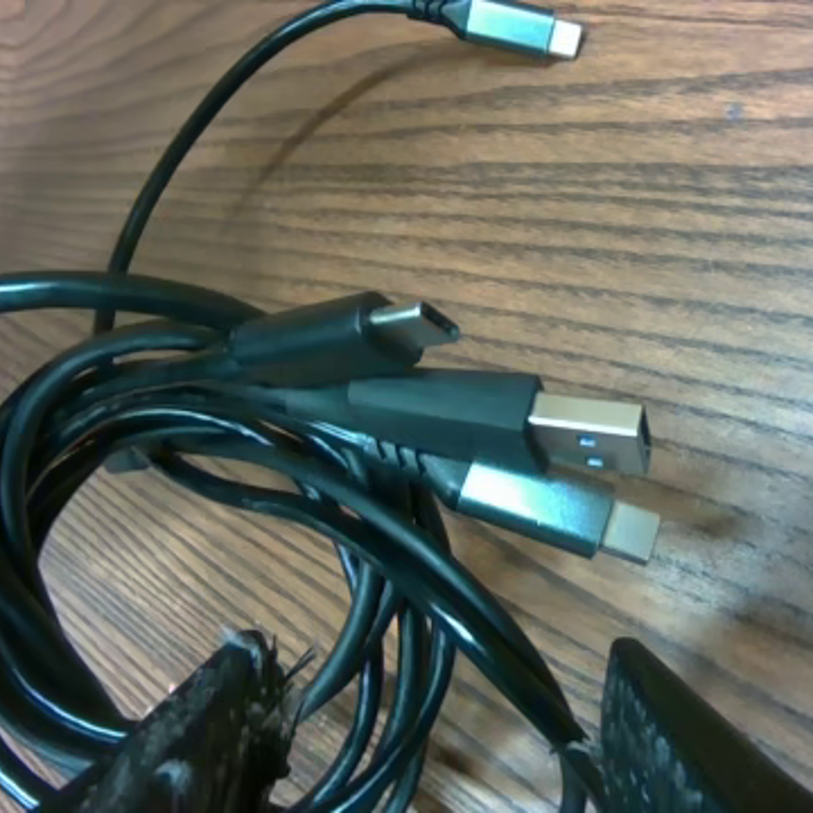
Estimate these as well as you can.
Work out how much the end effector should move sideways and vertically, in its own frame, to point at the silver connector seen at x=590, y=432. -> Right by 17 mm; up by 32 mm.
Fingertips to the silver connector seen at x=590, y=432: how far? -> 36 mm.
